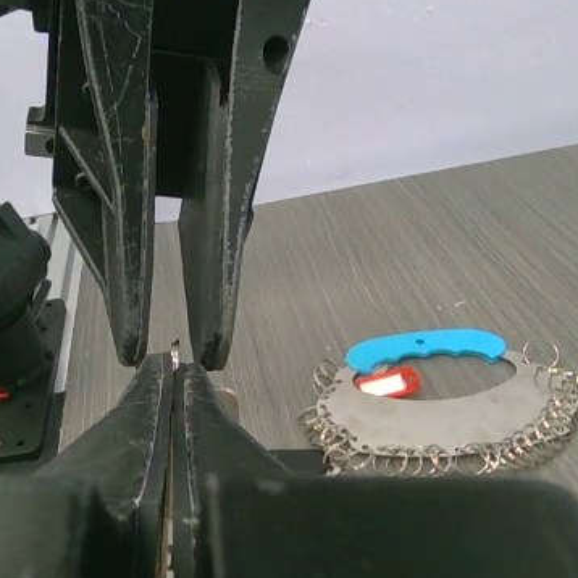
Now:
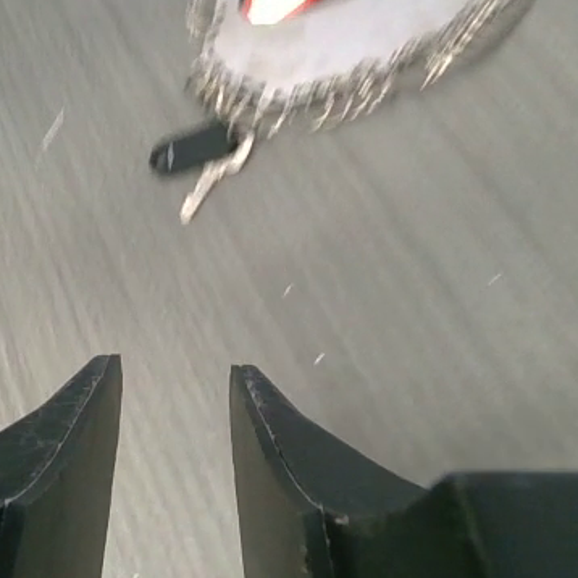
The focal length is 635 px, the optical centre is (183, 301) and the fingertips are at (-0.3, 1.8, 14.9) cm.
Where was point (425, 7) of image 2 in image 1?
[485, 426]
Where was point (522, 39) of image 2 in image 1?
[552, 470]
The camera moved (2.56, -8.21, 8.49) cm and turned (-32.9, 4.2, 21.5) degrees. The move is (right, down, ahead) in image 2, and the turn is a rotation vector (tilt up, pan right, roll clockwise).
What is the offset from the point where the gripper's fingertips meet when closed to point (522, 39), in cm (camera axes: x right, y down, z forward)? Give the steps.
In image 1: (552, 470)
Lens distortion: small
With the camera's turn undone = (552, 470) rotated by (32.9, -4.2, -21.5) degrees = (484, -44)
Parallax in y = -44 - 39 = -83 px
Pixels from centre = -44 - 301 = -345 px
Depth = (focal length × move down - pixels from centre × move ahead) / parallax = (635 × (-8.21) - (-345) × 8.49) / (-83) = (-5213.35 - (-2929.05)) / (-83) = -2284.3 / (-83) = 27.5 cm
Right of the camera ≈ 14.9 cm
Down from the camera ≈ -11.5 cm
Offset = (right, down, depth) - fingertips = (14.9, -11.5, 27.5) - (-0.3, 1.8, 14.9) = (15.2, -13.3, 12.6) cm
Would closing now pinch that exact spot? no
